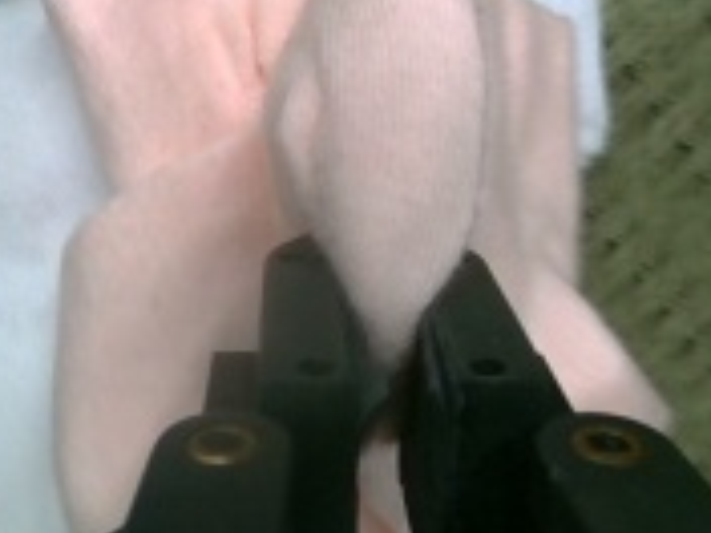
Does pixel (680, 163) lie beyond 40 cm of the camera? no
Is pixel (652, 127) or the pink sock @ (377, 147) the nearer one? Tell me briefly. Going with the pink sock @ (377, 147).
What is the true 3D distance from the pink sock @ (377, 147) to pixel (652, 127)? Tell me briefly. Roughly 11.8 cm.
